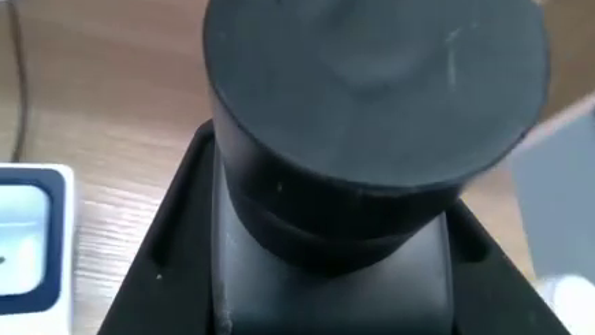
estimated depth of the surface at (116,263)	338 millimetres.
the surface at (97,86) camera depth	385 millimetres.
point-to-point distance the surface at (116,263)–the surface at (111,66)	183 millimetres.
spatial distance the surface at (177,10) to the surface at (100,67)	109 millimetres.
camera-to-surface at (491,194) distance	546 millimetres.
the surface at (100,67) z distance from camera	393 millimetres.
